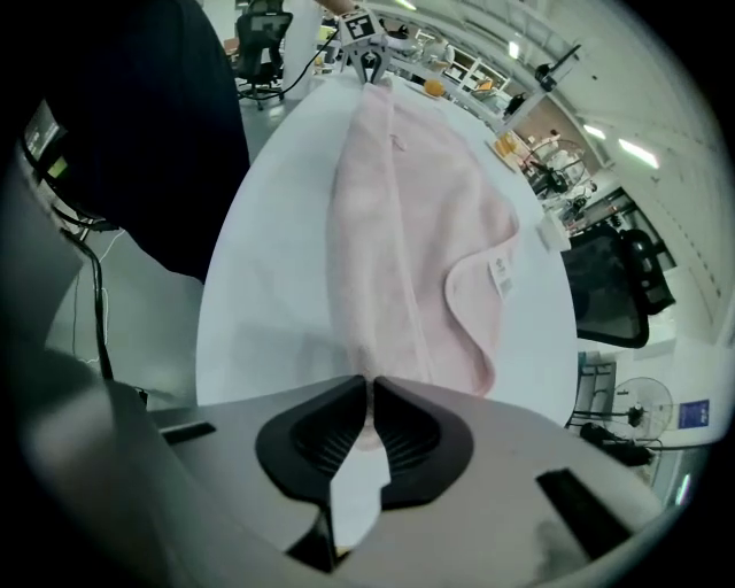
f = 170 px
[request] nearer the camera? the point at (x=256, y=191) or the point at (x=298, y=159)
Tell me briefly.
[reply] I'd say the point at (x=256, y=191).
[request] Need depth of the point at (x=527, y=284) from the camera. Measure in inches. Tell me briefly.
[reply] Around 8.3 in.
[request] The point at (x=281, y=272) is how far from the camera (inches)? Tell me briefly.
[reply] It's about 4.7 in away.
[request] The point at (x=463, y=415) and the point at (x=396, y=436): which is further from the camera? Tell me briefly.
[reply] That's the point at (x=396, y=436).
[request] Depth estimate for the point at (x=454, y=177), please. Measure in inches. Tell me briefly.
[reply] 8.9 in, roughly.
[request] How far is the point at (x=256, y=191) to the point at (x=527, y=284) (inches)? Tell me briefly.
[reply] ~14.6 in
